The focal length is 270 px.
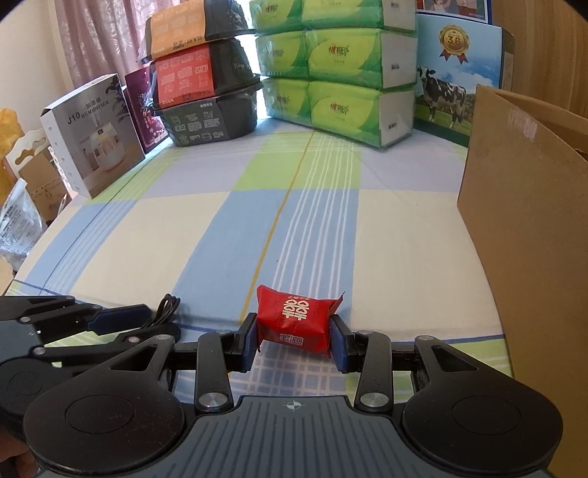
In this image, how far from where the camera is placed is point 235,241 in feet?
0.81

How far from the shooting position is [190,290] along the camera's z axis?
21.3 cm

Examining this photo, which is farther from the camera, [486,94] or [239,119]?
[239,119]

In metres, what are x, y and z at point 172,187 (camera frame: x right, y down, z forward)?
(-0.163, -0.091, 0.341)

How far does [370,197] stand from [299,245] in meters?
0.10

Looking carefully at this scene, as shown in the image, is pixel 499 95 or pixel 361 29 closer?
pixel 499 95

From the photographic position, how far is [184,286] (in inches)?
8.56

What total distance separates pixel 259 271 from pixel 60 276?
260 millimetres

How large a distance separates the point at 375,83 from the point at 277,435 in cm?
34.9

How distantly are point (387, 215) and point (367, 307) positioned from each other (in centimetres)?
10.4

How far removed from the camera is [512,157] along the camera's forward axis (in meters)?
0.13

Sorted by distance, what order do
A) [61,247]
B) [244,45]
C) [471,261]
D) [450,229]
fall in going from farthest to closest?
1. [244,45]
2. [61,247]
3. [450,229]
4. [471,261]

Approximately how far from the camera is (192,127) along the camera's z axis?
1.335 ft

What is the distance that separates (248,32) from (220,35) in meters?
0.05

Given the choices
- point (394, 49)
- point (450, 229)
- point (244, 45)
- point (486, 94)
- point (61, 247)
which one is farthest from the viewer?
point (244, 45)

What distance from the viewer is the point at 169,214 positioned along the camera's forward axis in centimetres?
29.7

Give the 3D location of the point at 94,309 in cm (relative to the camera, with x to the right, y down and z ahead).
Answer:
(-14.1, 3.9, 15.5)

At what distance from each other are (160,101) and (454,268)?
0.46m

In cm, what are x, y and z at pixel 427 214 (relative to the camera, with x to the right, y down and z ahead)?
(12.9, -3.9, 24.1)

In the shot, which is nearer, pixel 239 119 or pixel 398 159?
pixel 398 159

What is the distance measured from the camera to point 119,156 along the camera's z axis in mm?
390

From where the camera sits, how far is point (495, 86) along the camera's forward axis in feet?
0.78

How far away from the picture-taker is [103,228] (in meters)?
0.30
